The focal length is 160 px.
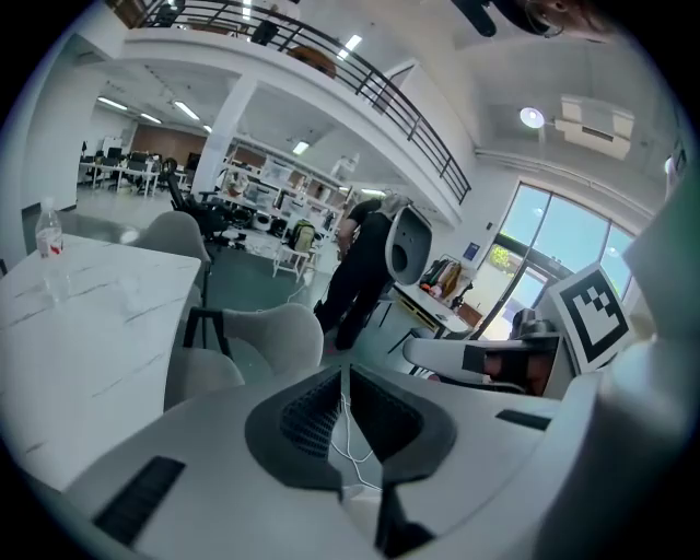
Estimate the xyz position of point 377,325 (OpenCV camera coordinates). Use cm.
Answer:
(41.3, 61.5, 227.6)

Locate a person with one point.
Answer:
[360, 269]

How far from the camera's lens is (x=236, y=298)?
1.450 m

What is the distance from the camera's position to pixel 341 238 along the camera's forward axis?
1.216 m

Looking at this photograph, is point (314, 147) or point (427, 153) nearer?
point (427, 153)

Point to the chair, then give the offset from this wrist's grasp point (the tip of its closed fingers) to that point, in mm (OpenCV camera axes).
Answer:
[257, 343], offset (-344, 176, 437)

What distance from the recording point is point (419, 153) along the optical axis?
248.6 centimetres

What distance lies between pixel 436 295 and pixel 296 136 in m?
5.053

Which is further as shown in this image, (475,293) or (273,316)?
(475,293)

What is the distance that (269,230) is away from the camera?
97.97 inches

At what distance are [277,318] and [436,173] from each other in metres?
4.233

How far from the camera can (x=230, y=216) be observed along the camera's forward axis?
2048mm

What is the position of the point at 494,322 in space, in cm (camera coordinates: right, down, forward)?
(346.8, 95.4, 312.2)

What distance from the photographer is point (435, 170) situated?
119.71 inches

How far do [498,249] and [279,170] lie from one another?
486.1 cm

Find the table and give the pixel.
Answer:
[78,327]

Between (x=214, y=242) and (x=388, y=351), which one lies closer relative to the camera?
(x=388, y=351)

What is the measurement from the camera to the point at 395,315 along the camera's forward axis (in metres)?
2.863

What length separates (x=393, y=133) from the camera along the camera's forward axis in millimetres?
2124

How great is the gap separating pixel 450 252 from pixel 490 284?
52.70 inches
